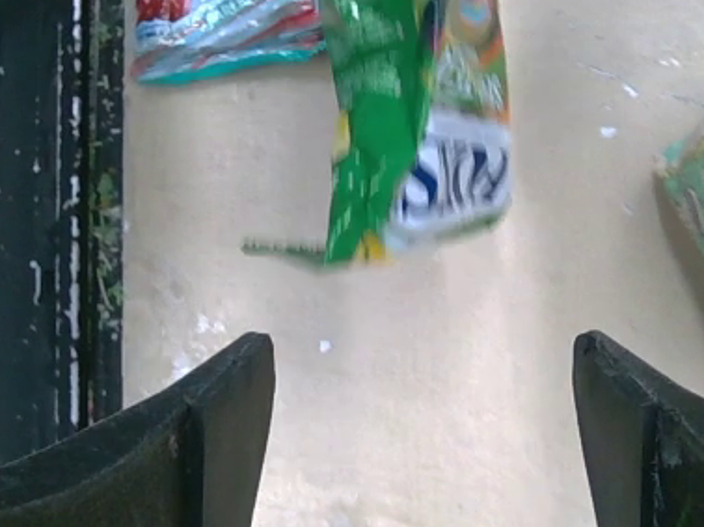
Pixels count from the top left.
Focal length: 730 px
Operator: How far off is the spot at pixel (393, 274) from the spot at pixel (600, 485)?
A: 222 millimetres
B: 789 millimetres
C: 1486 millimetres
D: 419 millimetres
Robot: A
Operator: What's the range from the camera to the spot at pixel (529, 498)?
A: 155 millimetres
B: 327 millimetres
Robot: B
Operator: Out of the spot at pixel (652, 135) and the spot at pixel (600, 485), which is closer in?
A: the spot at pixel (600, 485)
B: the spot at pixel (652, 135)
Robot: A
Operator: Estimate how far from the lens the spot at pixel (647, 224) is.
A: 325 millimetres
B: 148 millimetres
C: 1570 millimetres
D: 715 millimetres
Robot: A
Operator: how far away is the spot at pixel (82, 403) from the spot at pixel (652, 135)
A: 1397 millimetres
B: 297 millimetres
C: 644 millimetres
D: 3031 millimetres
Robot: B
